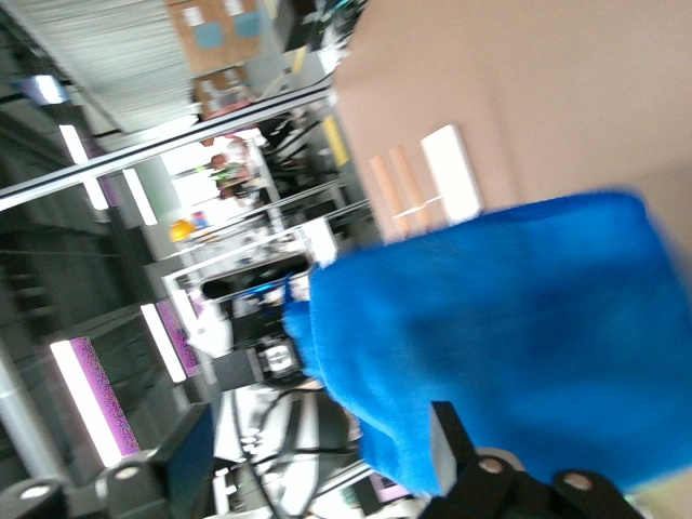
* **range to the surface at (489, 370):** 178 mm
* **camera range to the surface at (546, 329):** 183 mm
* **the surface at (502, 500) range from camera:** 94 mm
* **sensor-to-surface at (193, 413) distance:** 141 mm
